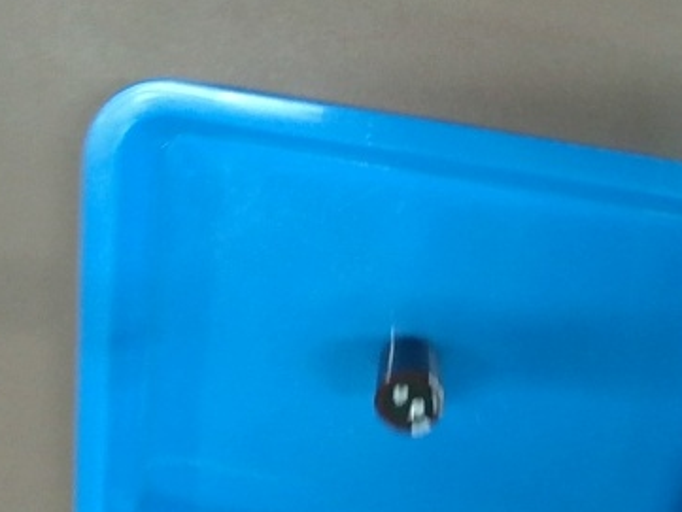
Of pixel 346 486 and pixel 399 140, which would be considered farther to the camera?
pixel 346 486

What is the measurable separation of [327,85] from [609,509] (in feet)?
0.830

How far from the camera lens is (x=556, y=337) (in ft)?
1.135

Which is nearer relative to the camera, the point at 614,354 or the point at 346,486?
the point at 614,354

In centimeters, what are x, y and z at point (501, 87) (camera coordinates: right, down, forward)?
(7.0, -7.2, 32.3)

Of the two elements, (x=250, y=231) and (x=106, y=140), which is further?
(x=250, y=231)

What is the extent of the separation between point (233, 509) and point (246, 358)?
8.7 cm

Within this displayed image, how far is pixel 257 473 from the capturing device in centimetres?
37.5

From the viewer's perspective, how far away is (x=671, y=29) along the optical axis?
312 millimetres

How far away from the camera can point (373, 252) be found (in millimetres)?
344

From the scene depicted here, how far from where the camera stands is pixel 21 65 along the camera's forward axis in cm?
34.0

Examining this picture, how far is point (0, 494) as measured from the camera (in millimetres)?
391

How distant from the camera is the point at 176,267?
1.162 ft

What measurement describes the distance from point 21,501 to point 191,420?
10.9 cm

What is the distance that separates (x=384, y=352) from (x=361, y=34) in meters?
0.142

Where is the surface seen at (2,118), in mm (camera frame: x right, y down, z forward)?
(-153, -62, 346)

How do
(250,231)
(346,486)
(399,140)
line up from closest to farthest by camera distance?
(399,140)
(250,231)
(346,486)

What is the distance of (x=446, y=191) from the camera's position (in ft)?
1.099

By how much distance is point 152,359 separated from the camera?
36.6cm

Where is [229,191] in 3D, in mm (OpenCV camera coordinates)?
(-51, -29, 344)

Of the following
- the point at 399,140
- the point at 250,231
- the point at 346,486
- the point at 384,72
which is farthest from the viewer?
the point at 346,486

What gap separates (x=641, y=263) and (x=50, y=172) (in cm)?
27.7

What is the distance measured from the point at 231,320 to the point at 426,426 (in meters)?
0.111
